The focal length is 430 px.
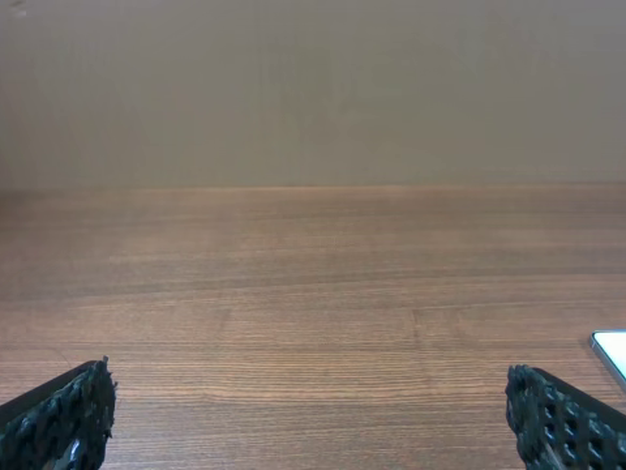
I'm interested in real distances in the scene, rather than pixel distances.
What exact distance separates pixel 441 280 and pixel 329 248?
128 millimetres

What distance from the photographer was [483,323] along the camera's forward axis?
366mm

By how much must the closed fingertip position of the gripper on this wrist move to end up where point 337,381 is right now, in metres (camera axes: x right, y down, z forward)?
(0.018, 0.076, 0.220)

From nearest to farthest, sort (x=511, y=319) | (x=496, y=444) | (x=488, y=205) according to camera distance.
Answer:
(x=496, y=444) < (x=511, y=319) < (x=488, y=205)

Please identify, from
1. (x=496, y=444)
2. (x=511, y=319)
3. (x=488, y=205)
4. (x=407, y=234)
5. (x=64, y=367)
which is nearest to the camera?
(x=496, y=444)

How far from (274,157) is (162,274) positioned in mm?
253

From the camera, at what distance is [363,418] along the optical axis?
286 millimetres

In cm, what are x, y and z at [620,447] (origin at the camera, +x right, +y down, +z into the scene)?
(4.7, 3.3, 6.3)

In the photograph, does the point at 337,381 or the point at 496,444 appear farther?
the point at 337,381

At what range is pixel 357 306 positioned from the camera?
1.280 feet

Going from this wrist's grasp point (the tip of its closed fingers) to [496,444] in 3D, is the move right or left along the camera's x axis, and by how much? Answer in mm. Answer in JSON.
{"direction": "right", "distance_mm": 117}

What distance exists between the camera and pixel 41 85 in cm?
57.3

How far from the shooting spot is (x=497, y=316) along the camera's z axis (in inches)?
14.65

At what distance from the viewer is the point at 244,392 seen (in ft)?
1.01

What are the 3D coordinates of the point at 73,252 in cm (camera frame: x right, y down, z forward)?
(-27.5, 2.0, 48.8)

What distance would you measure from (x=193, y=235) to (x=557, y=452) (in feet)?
1.57

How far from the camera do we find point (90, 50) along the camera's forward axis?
0.55 meters

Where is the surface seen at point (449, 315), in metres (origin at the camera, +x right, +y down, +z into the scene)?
(0.122, 0.072, 0.376)

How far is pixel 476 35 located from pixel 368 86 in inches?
5.81

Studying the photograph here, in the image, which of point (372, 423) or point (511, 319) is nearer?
point (372, 423)

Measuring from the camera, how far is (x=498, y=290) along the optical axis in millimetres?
404

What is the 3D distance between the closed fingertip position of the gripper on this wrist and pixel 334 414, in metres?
0.21

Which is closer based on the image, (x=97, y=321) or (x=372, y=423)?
(x=372, y=423)

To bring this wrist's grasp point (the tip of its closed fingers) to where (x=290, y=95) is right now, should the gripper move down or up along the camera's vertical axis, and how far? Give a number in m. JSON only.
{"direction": "up", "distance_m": 0.222}

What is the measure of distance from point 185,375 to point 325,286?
155 millimetres

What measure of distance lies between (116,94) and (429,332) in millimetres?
507

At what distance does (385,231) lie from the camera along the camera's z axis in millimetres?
509
